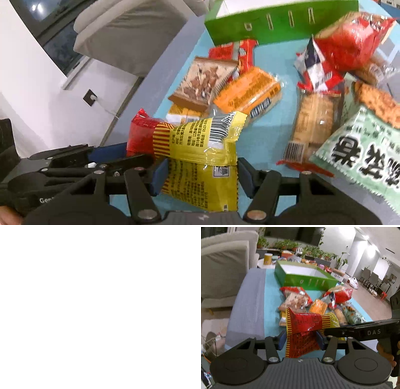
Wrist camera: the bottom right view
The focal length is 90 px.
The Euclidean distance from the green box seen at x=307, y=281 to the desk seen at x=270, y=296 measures 158 millimeters.
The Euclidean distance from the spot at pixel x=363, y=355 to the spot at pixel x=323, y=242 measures 3133 millimeters.
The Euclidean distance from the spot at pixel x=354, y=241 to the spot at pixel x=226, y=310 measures 4626 millimeters.
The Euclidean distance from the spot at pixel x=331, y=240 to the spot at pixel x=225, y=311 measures 3255 millimeters.
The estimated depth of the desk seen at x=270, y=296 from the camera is 300 millimeters.
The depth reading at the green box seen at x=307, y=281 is 366 millimeters.
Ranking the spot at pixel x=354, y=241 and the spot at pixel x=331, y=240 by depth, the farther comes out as the spot at pixel x=354, y=241.
